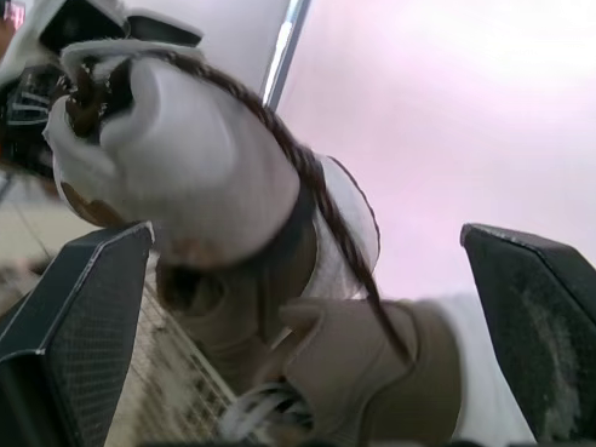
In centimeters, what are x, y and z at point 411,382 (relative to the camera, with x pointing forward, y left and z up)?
(16.4, -3.9, -5.4)

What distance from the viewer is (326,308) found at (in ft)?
0.572

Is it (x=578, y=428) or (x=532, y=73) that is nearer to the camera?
(x=578, y=428)

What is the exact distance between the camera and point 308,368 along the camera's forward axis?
169mm

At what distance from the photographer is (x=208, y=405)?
0.949 ft

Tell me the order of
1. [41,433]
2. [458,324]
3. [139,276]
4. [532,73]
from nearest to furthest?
[41,433] < [139,276] < [458,324] < [532,73]

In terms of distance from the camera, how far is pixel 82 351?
68 millimetres

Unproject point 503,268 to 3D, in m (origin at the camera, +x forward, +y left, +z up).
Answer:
(0.090, -0.038, -0.008)

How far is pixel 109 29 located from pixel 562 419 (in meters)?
0.297

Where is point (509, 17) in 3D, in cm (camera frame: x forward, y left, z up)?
(78.0, -34.6, 33.8)

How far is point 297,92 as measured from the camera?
1116 mm

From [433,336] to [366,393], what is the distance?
3.1 centimetres

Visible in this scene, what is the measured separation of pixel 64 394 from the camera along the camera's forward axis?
6.3cm

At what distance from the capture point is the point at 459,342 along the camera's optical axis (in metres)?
0.166

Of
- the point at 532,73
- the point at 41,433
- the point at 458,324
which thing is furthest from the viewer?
the point at 532,73

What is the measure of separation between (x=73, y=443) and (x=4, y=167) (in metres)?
0.244

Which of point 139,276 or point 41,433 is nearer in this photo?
point 41,433

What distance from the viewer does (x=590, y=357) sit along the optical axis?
6.6 cm

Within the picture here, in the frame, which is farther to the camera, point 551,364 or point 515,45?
point 515,45

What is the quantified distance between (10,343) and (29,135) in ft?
0.762

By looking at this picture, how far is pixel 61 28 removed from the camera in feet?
0.863

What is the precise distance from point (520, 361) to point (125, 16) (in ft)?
0.964

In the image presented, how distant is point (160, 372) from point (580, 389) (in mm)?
324
